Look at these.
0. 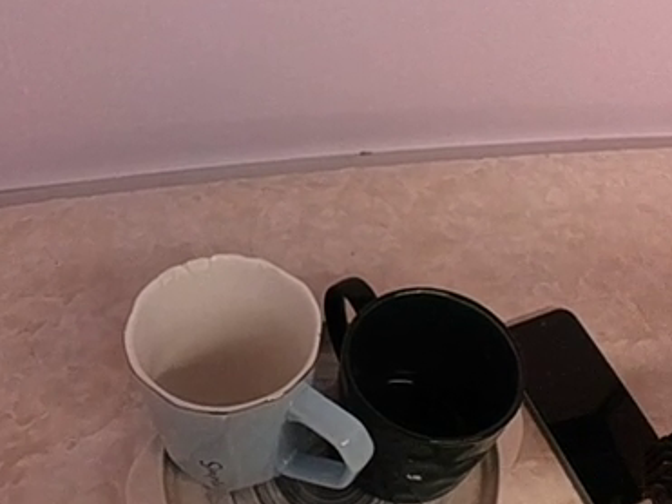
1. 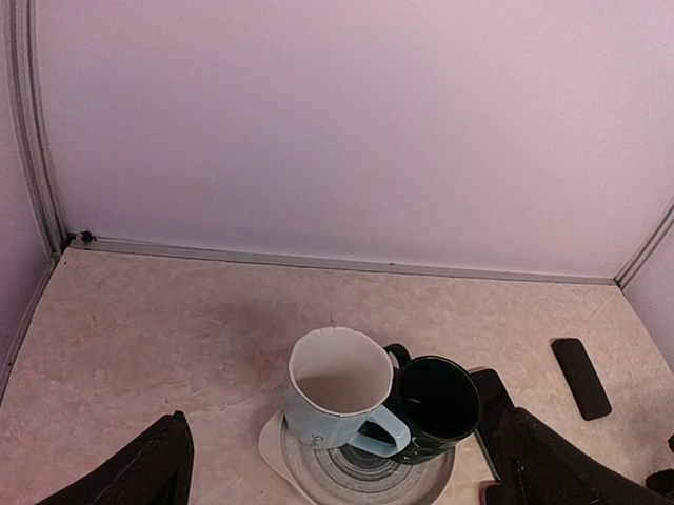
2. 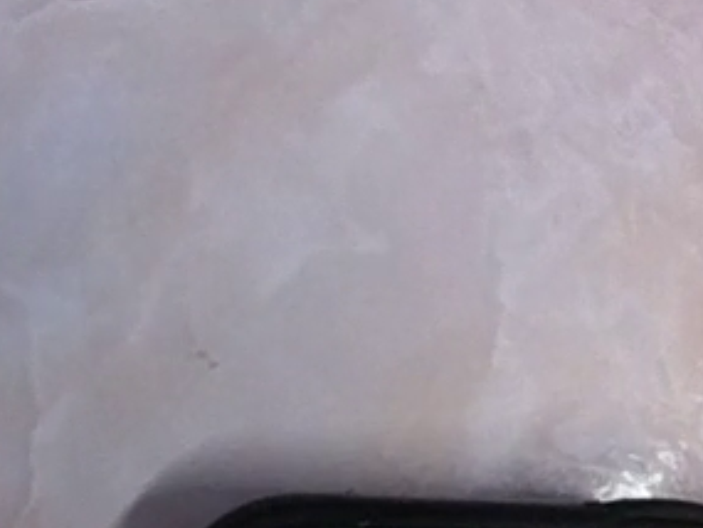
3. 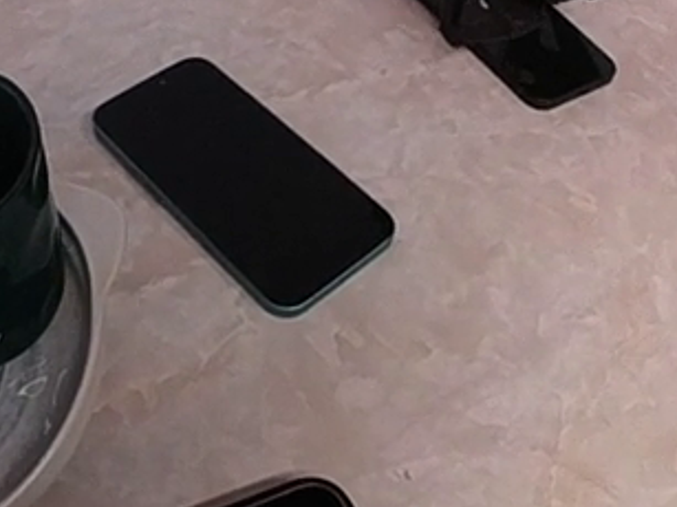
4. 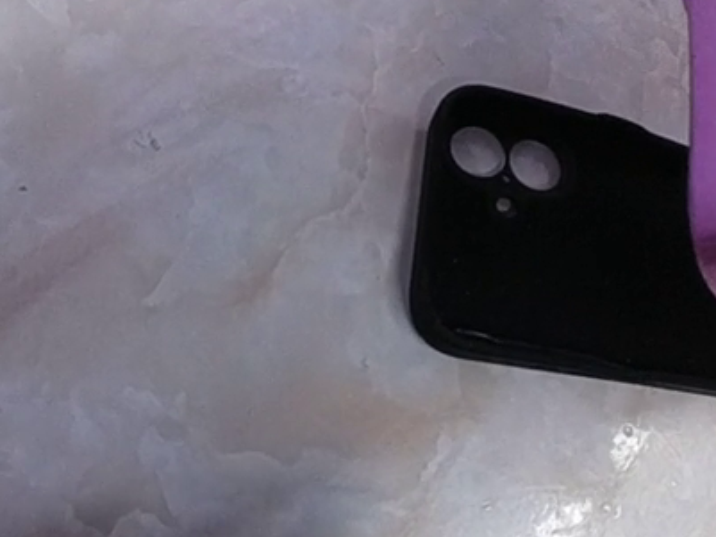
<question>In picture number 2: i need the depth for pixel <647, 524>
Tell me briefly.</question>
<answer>The camera sees pixel <647, 524> at a depth of 11.0 centimetres.</answer>
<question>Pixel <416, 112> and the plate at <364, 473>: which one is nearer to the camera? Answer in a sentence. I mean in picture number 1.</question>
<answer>Pixel <416, 112> and the plate at <364, 473> differ in depth, and the closer of them is the plate at <364, 473>.</answer>
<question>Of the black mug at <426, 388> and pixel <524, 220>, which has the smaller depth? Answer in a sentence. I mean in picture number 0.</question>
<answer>The black mug at <426, 388> and pixel <524, 220> differ in depth, and the closer of them is the black mug at <426, 388>.</answer>
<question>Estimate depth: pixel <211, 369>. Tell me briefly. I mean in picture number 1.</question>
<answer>The image puts pixel <211, 369> at a depth of 37.7 centimetres.</answer>
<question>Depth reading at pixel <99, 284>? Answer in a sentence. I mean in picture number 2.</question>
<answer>Relative to the camera, pixel <99, 284> sits at a depth of 9.9 centimetres.</answer>
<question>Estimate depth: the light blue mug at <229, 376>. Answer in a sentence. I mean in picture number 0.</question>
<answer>The distance between the camera and the light blue mug at <229, 376> comes out to 32.0 centimetres.</answer>
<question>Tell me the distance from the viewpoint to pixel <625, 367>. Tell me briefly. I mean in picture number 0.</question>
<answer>The range from the camera to pixel <625, 367> is 41.8 centimetres.</answer>
